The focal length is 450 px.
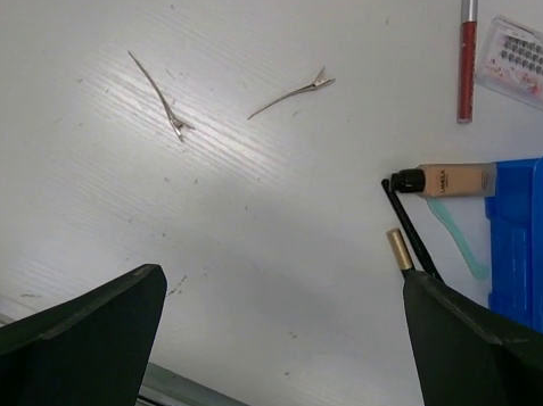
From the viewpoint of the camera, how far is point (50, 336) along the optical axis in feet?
0.29

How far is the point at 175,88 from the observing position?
406 millimetres

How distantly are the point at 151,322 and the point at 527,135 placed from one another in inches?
16.96

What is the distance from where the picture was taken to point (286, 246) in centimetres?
42.3

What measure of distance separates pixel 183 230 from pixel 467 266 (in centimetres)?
28.3

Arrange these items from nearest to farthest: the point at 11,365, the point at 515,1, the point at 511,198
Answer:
1. the point at 11,365
2. the point at 511,198
3. the point at 515,1

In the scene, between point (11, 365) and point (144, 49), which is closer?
point (11, 365)

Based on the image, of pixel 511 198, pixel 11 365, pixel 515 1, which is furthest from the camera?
pixel 515 1

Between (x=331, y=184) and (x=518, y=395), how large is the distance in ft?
1.18

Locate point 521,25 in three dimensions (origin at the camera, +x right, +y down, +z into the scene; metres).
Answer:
(0.245, -0.174, 0.429)

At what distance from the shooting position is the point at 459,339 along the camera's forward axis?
9.5cm

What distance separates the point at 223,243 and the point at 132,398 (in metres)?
0.29

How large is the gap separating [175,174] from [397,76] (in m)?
0.23

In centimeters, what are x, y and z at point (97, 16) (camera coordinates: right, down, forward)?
(-14.8, -15.8, 39.7)

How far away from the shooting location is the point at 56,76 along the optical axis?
1.302 feet

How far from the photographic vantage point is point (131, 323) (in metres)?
0.12

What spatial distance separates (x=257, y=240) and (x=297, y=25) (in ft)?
0.65

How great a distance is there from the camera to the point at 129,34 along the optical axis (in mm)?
400

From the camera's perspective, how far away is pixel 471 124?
0.43m

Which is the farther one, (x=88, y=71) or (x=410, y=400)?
(x=410, y=400)

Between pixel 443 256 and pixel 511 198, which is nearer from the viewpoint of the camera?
pixel 511 198

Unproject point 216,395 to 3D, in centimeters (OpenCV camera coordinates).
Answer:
(-5.3, 18.7, 42.8)

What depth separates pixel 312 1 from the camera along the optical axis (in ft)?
1.35
